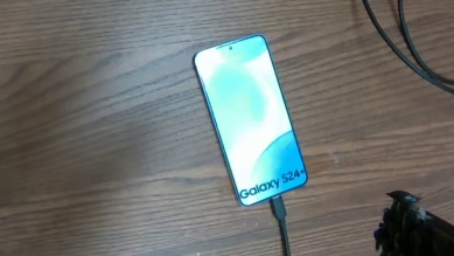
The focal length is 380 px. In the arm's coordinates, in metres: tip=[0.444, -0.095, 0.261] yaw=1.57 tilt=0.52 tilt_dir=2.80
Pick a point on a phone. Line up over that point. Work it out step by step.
Phone: pixel (236, 70)
Going straight down, the gripper lands at: (121, 134)
Gap right in the image ≈ 0.109 m
Gap up in the image ≈ 0.062 m
Image right, in the arm's axes = (cos(yaw), sin(yaw)) = (cos(1.57), sin(1.57)) = (0.001, 1.000)
Image up, in the arm's axes = (-sin(yaw), cos(yaw)) = (-1.000, 0.001)
Move = gap right × image right + gap up × image up = 0.109 × (0.001, 1.000) + 0.062 × (-1.000, 0.001) = (-0.062, 0.109) m
Goal = tip + move = (0.444, -0.095) + (-0.062, 0.109) = (0.382, 0.014) m
Length of the move = √((-0.062)² + 0.109²) = 0.125 m
Already lined up (within 0.02 m)? 0.125 ≥ 0.02, so no
